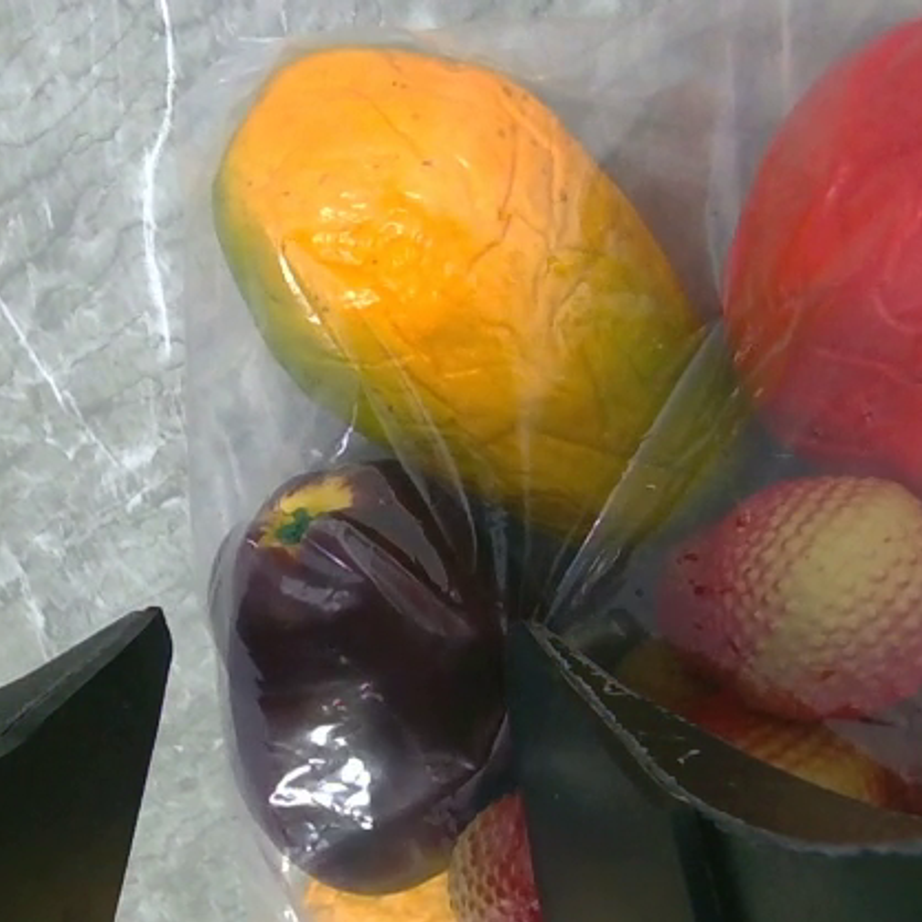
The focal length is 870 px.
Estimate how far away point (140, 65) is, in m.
0.19
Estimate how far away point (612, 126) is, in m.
0.17
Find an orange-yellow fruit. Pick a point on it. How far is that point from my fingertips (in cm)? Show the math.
Where the fingertips would meet: pixel (333, 637), depth ≈ 14.9 cm
Orange-yellow fruit: pixel (437, 265), depth ≈ 12.8 cm
Ahead = object depth - fingertip depth = 12.8 - 14.9 = -2.1 cm
Right of the fingertips ≈ 1.6 cm
Down from the fingertips ≈ -5.8 cm
Straight-line distance = √(ahead² + right² + down²) = √((-2.1)² + 1.6² + (-5.8)²) = 6.4 cm
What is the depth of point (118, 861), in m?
0.12
